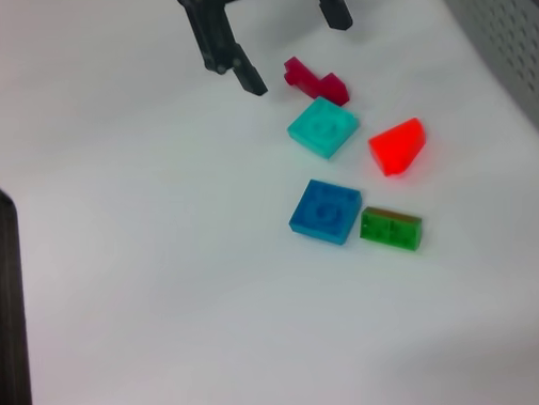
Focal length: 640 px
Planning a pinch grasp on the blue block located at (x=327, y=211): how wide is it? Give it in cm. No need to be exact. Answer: 3cm
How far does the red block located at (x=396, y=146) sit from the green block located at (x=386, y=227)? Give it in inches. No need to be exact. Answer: 2in
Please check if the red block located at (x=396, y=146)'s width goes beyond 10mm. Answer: yes
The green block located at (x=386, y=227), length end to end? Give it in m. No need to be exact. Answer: 0.03m
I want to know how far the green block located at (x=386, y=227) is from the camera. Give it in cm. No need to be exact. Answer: 35cm
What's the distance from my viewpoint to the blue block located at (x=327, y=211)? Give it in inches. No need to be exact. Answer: 14in
